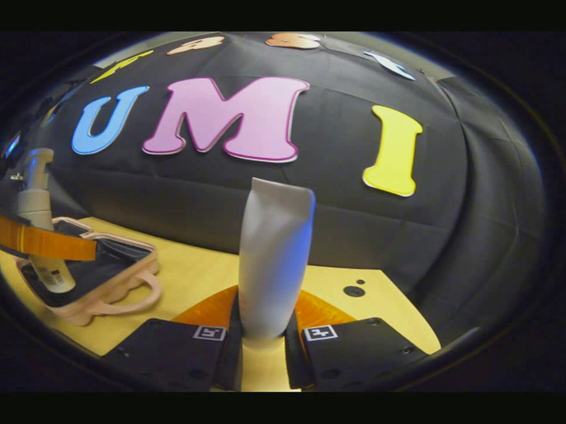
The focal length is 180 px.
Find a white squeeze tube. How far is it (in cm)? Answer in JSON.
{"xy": [278, 214], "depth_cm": 6.8}
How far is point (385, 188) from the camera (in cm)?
36.0
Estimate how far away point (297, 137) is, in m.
0.32
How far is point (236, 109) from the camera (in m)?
0.29
